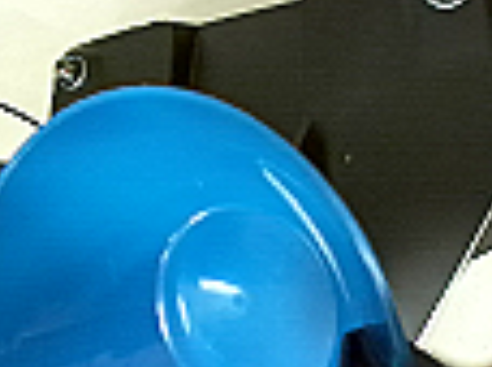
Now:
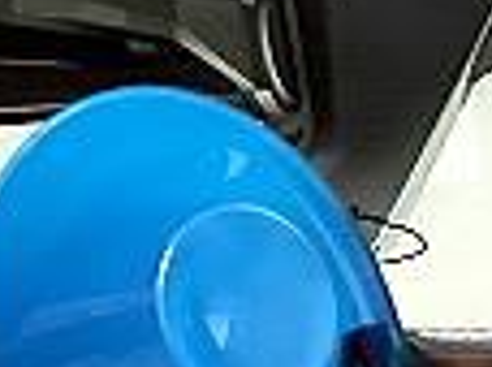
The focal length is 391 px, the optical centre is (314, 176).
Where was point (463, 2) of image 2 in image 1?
[462, 195]
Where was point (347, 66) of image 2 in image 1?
hidden
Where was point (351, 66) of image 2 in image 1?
hidden
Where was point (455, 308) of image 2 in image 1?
out of view
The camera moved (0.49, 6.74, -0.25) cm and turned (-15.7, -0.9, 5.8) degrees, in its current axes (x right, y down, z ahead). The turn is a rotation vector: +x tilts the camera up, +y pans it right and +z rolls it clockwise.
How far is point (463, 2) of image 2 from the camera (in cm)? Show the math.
Match in image 1: (462, 195)
Lens distortion: small
With the camera's turn undone = (462, 195) rotated by (15.7, 0.9, -5.8) degrees = (469, 70)
Parallax in y = 70 - 2 = 68 px
Pixels from centre = 70 - 176 = -106 px
Depth = (focal length * move down - pixels from centre * move ahead) / parallax = (391 * 6.74 - (-106) * (-0.25)) / 68 = (2635.34 - 26.5) / 68 = 2608.84 / 68 = 38.4 cm
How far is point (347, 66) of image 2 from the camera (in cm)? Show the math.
Match in image 1: hidden, so can't triangulate
Depth ≈ 40.3 cm
